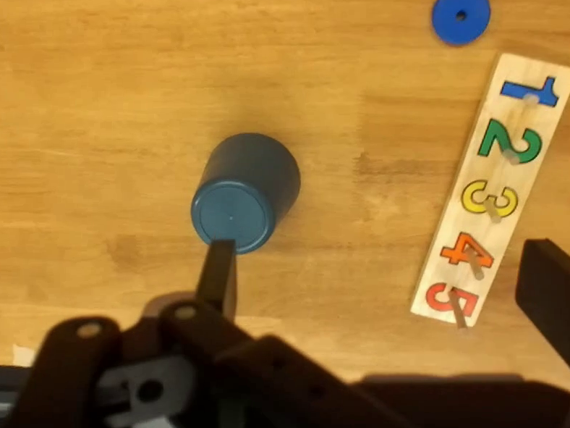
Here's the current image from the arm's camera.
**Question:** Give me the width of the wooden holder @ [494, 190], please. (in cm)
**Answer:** Roughly 6 centimetres

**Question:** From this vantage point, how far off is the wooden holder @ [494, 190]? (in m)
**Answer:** Roughly 0.40 metres

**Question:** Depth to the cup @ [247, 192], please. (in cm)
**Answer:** Roughly 34 centimetres

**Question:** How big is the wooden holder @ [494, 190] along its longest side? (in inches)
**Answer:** Roughly 9 inches

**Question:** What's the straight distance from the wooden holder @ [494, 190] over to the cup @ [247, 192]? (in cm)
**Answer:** Roughly 19 centimetres

